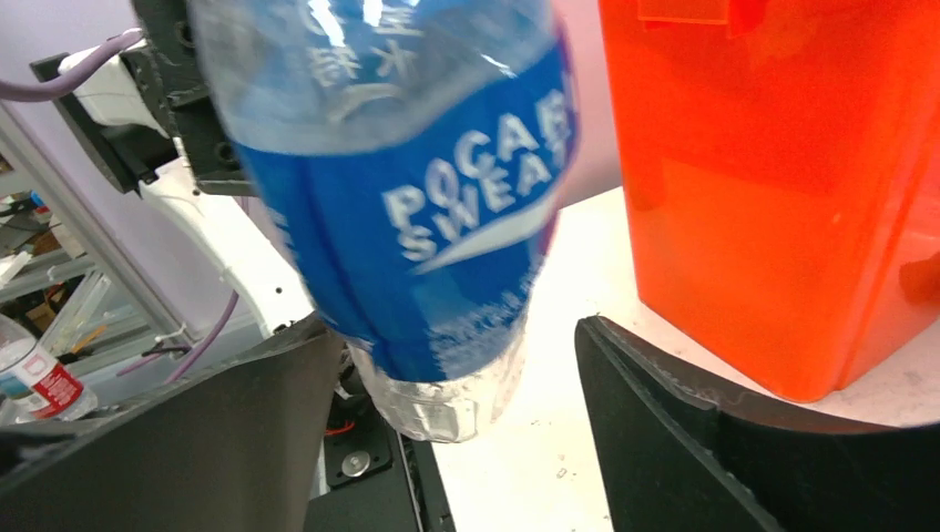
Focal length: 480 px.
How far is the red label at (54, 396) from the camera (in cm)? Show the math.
Real size ≈ 5.0 cm
Edges: (39, 381), (66, 408)
Size in pixels = √((66 − 39)² + (408 − 381)²) = 38 px
Distance = focal length × real size ÷ size in pixels = 480 × 5.0 ÷ 38 = 63.2 cm
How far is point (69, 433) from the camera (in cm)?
5.4
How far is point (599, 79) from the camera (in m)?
0.76
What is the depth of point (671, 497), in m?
0.08
